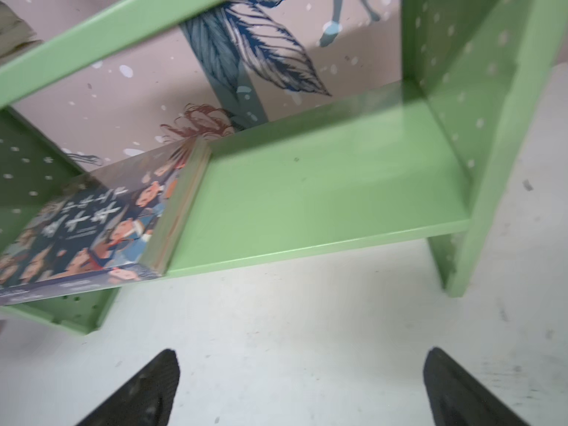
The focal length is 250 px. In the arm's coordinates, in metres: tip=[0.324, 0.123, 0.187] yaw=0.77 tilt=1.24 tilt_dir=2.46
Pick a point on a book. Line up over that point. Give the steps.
Book: at (100, 239)
Where the gripper would land: (365, 420)
Offset right in the image ≈ -0.207 m
Offset up in the image ≈ 0.121 m
Image right, in the arm's axes = (cos(yaw), sin(yaw)) = (cos(0.77), sin(0.77)) = (0.718, 0.696)
Image up, in the arm's axes = (-sin(yaw), cos(yaw)) = (-0.696, 0.718)
Move = offset right · image right + offset up · image up = -0.207 · (0.718, 0.696) + 0.121 · (-0.696, 0.718) = (-0.233, -0.057) m
Goal = tip + move = (0.324, 0.123) + (-0.233, -0.057) = (0.091, 0.066) m
Distance to move = √((-0.233)² + (-0.057)²) = 0.240 m
Lined up to begin with (within 0.02 m)? 0.240 ≥ 0.02, so no
